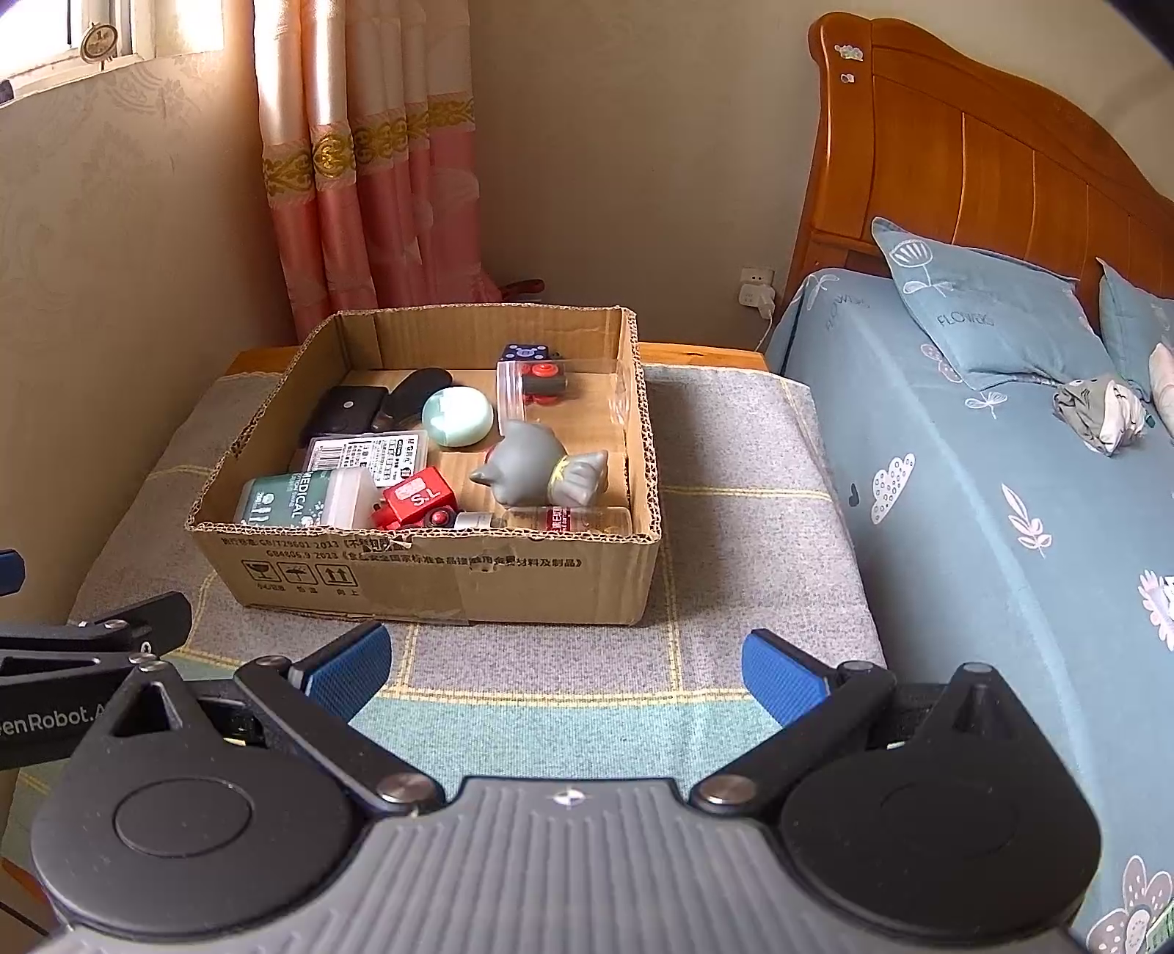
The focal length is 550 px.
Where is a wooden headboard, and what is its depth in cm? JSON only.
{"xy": [960, 150], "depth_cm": 79.2}
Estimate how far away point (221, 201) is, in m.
0.46
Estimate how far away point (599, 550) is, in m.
0.25
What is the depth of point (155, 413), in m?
0.41
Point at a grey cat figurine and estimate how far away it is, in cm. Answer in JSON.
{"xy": [527, 468], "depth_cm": 31.1}
